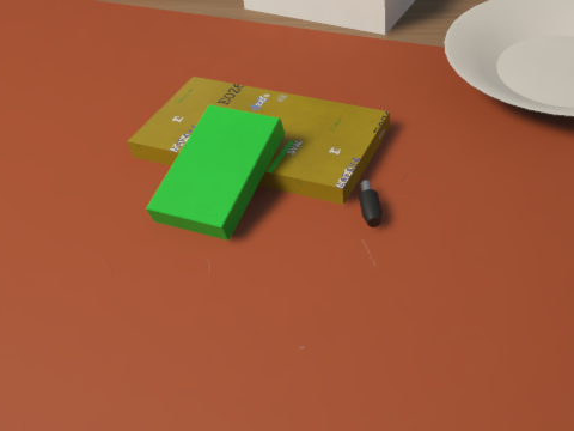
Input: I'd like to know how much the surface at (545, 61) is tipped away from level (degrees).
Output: 0 deg
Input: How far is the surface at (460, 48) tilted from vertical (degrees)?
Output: 61 deg
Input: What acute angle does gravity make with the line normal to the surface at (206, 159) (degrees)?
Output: 14 deg
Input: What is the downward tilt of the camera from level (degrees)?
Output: 42 deg
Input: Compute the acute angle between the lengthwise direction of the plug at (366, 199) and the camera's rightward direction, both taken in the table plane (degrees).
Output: 87 deg
